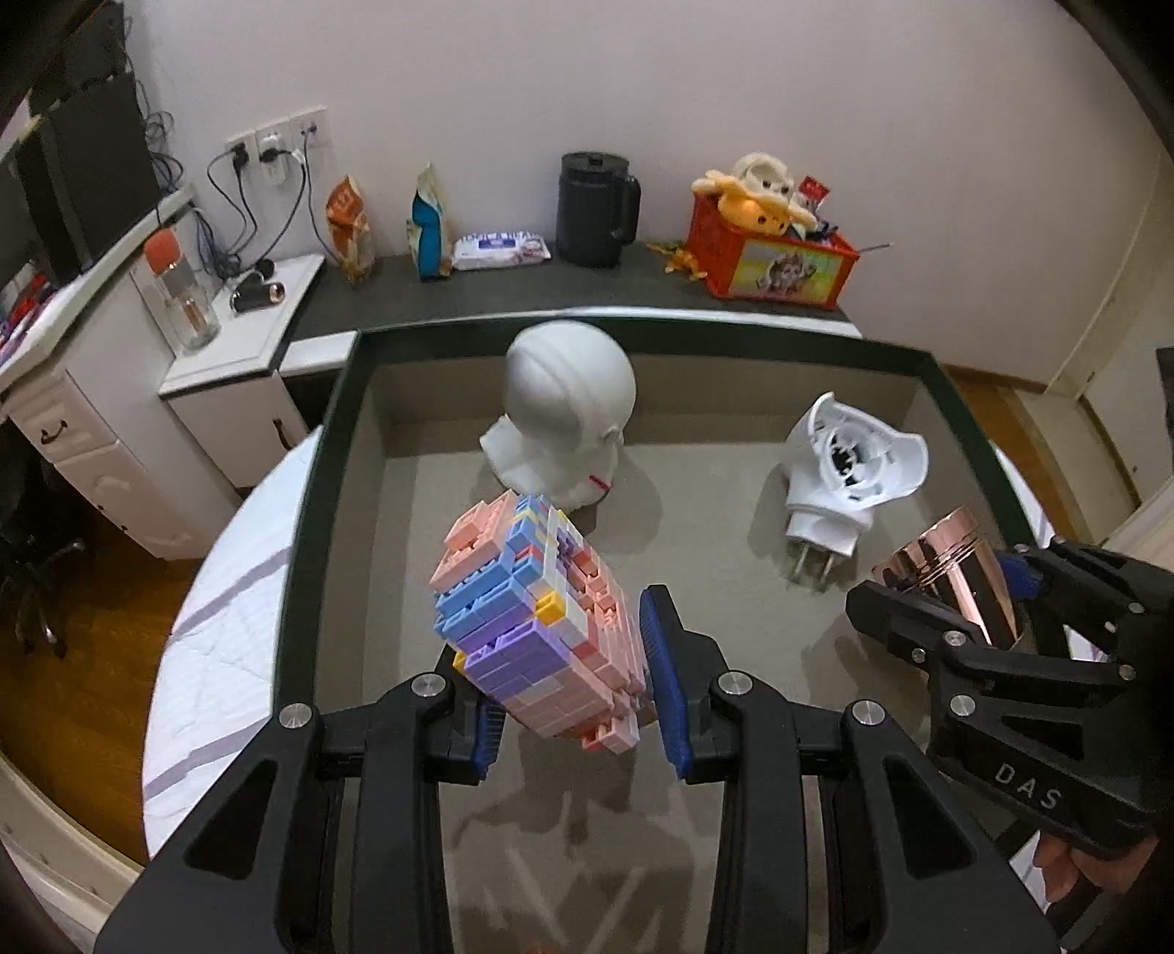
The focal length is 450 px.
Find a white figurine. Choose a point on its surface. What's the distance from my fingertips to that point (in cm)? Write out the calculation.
Where the fingertips would meet: pixel (574, 600), depth: about 13.1 cm
White figurine: pixel (556, 439), depth: about 14.7 cm
Forward = object depth - fingertip depth = 14.7 - 13.1 = 1.6 cm
Right of the fingertips: about -0.6 cm
Down from the fingertips: about -4.9 cm
Total distance = sqrt(forward^2 + right^2 + down^2) = sqrt(1.6^2 + (-0.6)^2 + (-4.9)^2) = 5.2 cm
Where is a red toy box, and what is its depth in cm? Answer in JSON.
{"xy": [743, 263], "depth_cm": 76.9}
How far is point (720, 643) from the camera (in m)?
0.15
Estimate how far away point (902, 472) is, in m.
0.14
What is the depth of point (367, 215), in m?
0.78
